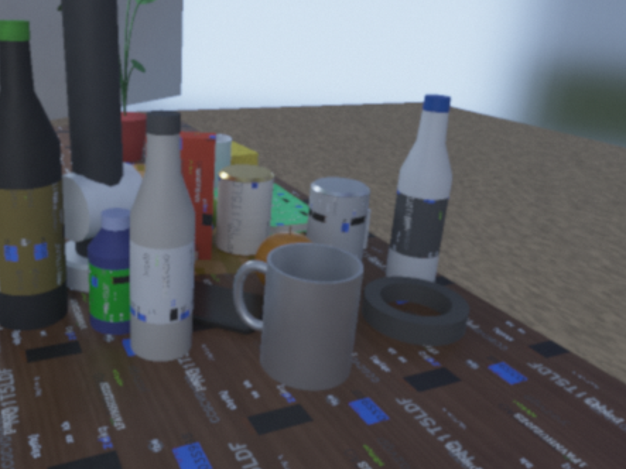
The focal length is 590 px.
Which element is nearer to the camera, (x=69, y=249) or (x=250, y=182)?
(x=69, y=249)

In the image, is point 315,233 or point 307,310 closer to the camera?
point 307,310

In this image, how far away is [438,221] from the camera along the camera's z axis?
73.3cm

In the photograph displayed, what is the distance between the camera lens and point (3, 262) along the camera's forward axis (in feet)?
1.773

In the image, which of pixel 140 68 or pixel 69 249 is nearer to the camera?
pixel 69 249

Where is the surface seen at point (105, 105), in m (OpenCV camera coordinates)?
(-0.221, -0.138, 0.601)

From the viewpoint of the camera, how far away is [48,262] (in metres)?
0.558

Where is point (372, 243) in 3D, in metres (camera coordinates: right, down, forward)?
(0.084, 0.012, 0.882)

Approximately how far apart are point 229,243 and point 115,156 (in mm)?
212

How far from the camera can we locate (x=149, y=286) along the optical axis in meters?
0.523

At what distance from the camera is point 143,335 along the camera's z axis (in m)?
0.544

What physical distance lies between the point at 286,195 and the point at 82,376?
0.553 metres

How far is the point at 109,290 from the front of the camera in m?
0.564

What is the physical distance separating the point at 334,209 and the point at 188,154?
191mm

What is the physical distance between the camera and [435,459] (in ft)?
1.588

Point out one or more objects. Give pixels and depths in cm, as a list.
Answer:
- bottle [23,194]: 51.8 cm
- can [338,214]: 73.4 cm

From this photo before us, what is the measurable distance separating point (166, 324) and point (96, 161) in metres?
0.205

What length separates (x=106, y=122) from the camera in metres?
0.608
